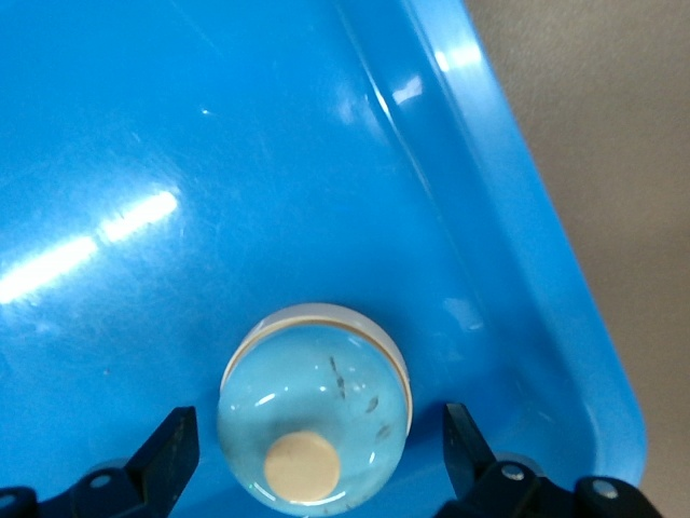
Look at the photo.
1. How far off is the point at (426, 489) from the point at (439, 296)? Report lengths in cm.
7.2 centimeters
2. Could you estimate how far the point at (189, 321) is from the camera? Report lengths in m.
0.149 meters
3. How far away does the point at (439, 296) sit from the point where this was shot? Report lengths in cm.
14.4 centimeters
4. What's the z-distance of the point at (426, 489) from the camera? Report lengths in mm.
151 millimeters
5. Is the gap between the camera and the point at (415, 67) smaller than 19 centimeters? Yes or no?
yes
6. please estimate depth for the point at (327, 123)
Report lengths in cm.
13.5 centimeters
